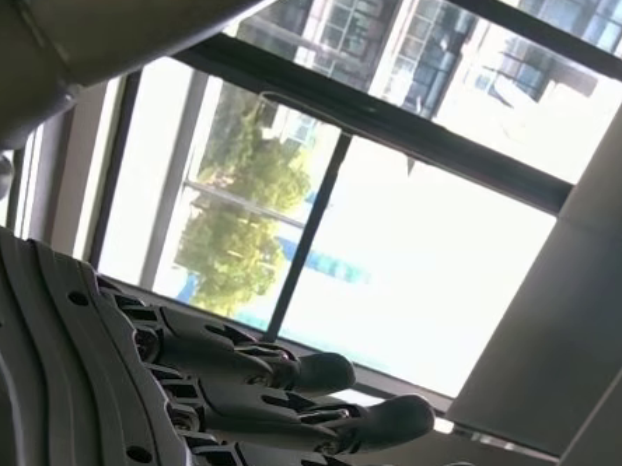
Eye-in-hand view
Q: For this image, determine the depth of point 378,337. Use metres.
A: 2.116 m
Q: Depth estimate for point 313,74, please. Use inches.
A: 75.7 in
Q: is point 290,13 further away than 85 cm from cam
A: Yep
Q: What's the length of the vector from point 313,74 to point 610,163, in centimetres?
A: 93.0 cm
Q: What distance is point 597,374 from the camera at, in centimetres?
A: 177.8 cm
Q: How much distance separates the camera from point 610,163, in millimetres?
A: 1635 mm
